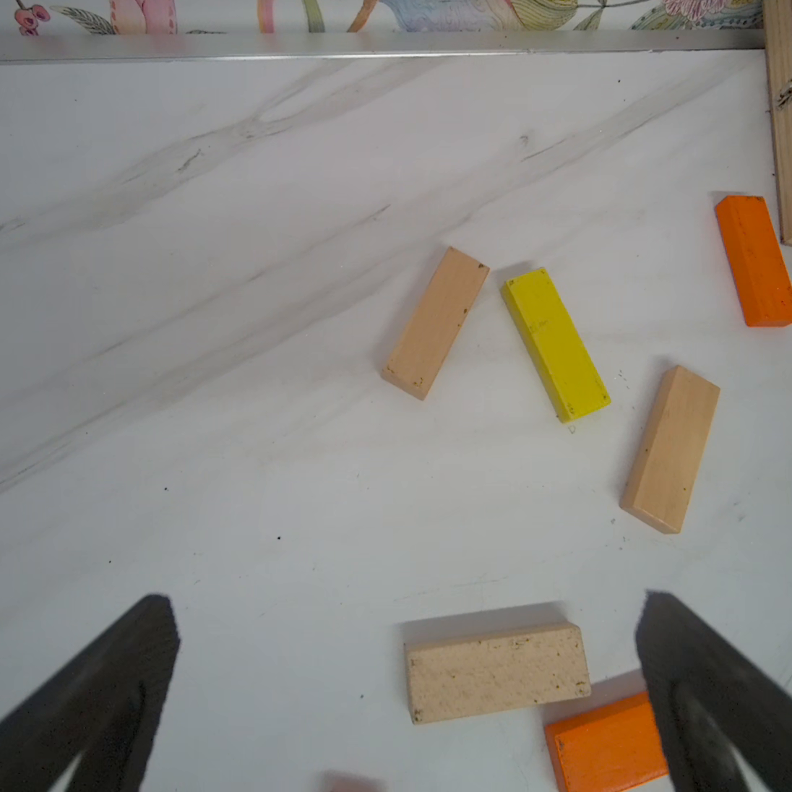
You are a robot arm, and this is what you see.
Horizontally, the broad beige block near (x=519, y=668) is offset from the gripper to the right.
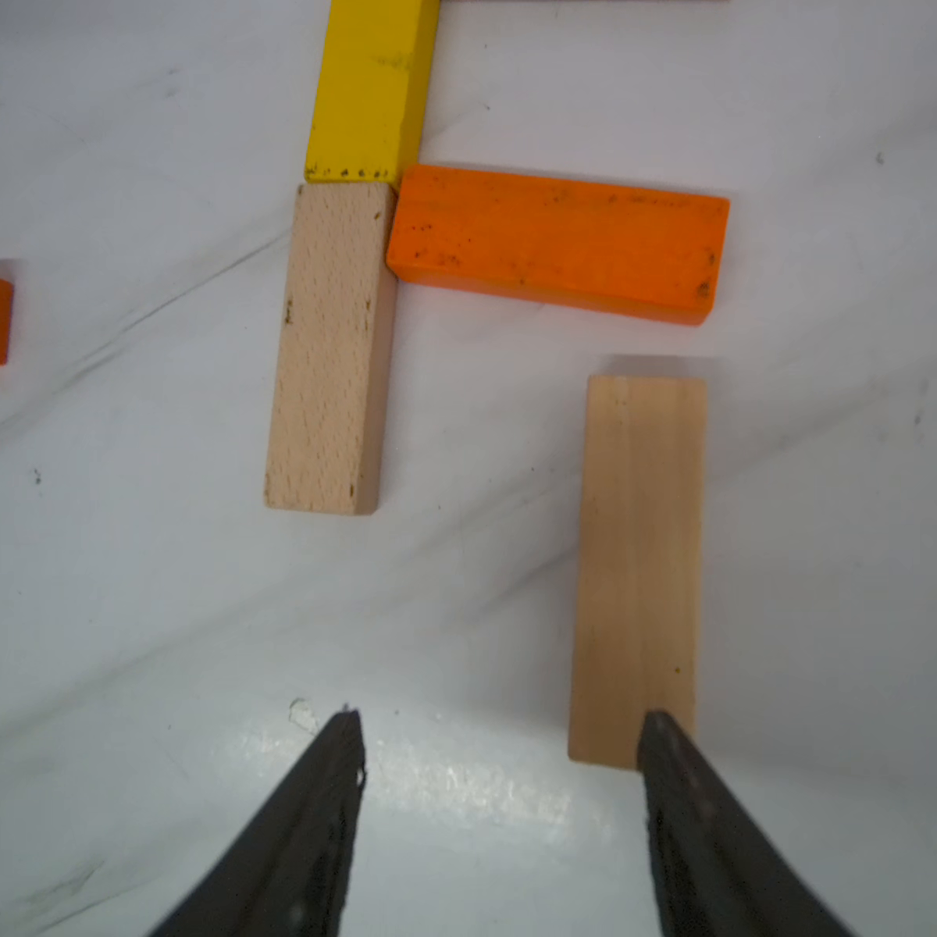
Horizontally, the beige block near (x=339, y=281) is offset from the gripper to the left.
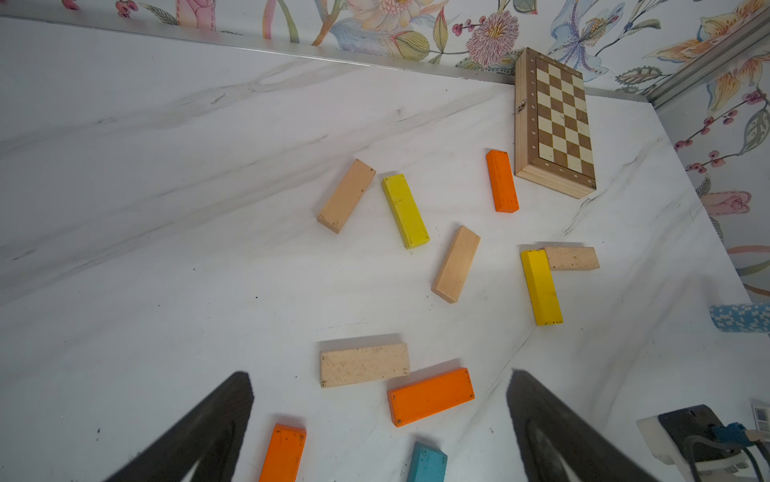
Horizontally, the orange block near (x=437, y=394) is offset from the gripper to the right.
